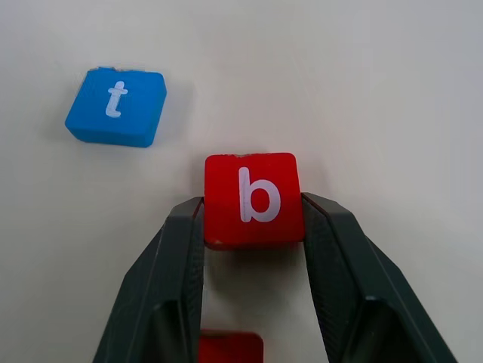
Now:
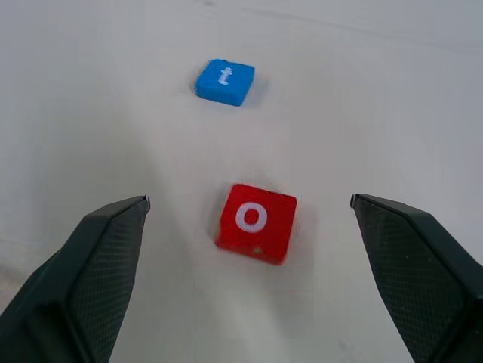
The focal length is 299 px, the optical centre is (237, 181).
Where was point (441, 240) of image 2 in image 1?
on the gripper
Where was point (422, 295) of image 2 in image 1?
on the gripper
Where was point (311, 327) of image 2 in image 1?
out of view
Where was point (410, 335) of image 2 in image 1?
on the gripper
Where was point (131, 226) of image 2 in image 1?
on the gripper
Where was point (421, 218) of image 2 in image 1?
on the gripper
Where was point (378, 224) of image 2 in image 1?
on the gripper
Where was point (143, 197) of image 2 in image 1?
on the gripper
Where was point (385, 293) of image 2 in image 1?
on the gripper
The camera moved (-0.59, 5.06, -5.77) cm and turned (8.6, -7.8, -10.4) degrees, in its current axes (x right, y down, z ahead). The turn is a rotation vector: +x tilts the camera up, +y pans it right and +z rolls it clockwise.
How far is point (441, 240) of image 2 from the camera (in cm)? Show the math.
Same point in image 1: it moves with the camera, so can't triangulate
Depth by eye ≈ 6.6 cm
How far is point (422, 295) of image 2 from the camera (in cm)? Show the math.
Same point in image 1: it moves with the camera, so can't triangulate
Depth by eye ≈ 6.7 cm
